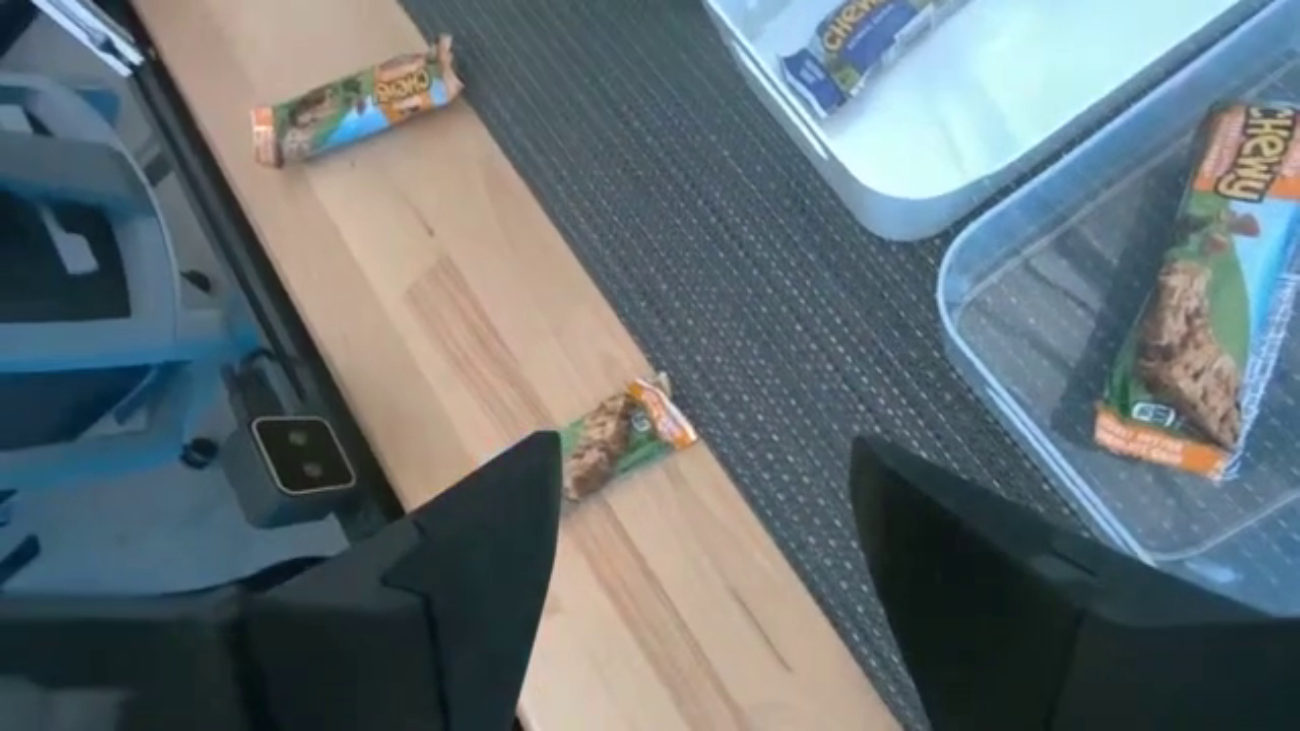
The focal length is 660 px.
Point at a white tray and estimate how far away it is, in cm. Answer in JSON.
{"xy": [1030, 68], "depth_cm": 26.0}
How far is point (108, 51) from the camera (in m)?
0.427
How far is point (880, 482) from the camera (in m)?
0.100
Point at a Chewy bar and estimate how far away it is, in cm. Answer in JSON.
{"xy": [1199, 356], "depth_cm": 20.6}
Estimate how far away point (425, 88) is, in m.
0.342
